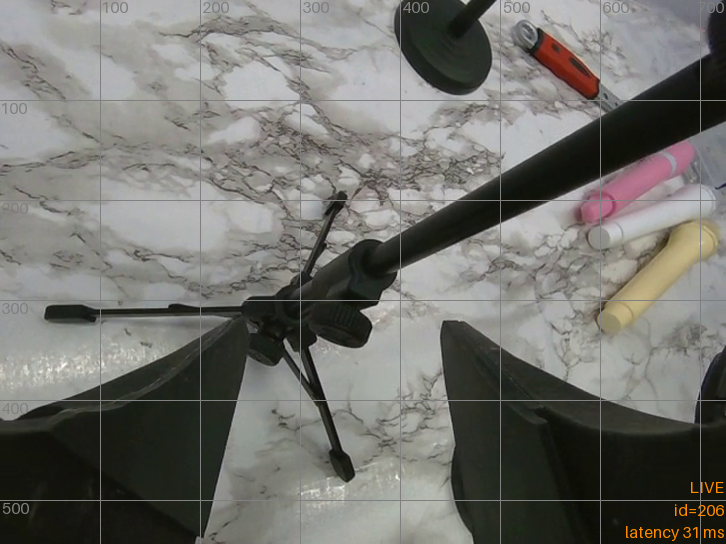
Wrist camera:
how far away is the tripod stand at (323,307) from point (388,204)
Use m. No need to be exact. 0.22 meters.
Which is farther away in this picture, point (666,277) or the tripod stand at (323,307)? Point (666,277).
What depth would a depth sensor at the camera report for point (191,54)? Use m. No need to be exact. 0.31 meters.
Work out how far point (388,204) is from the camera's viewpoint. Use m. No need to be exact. 0.36 meters.
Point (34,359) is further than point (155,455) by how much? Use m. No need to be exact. 0.15 meters.
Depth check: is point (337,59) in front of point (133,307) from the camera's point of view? No.
